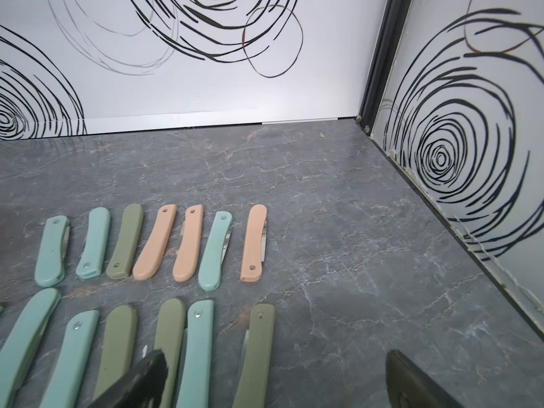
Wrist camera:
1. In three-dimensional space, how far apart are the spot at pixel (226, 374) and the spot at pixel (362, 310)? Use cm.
The distance is about 13.3 centimetres.
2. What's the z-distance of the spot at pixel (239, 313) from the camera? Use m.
It's 0.219 metres away.
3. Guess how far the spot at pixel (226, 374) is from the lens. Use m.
0.186 metres, roughly.
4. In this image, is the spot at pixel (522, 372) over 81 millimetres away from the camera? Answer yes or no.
Yes.
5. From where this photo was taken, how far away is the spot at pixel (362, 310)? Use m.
Approximately 0.221 metres.
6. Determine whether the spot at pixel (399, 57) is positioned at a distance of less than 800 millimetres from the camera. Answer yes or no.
Yes.
